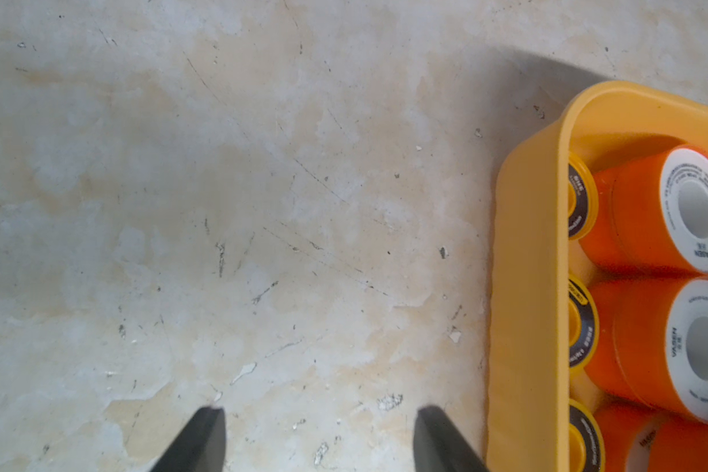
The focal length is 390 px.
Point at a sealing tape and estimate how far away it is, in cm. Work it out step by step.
Pixel: (699, 212)
Edge pixels: (662, 272), (664, 151)
Apparent size = sqrt((664 - 662)^2 + (272 - 151)^2) = 121 px
Physical size ≈ 6.4 cm
Depth = focal length * physical size / apparent size = 390 * 6.4 / 121 = 20.6 cm
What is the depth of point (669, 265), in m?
0.214
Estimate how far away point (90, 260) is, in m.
0.187
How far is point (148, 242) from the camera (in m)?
0.195
